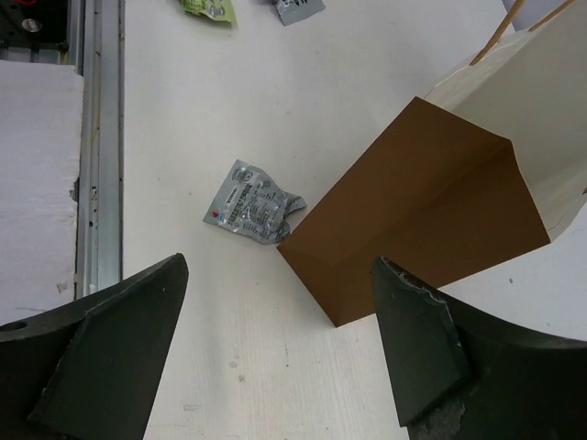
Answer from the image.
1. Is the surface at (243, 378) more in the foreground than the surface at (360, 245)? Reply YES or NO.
NO
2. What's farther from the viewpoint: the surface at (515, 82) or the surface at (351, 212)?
the surface at (515, 82)
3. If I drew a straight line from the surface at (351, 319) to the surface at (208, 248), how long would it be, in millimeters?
168 mm
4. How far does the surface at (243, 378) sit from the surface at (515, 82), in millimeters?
373 mm
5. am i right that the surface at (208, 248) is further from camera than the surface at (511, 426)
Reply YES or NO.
YES
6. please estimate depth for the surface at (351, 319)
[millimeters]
360 mm
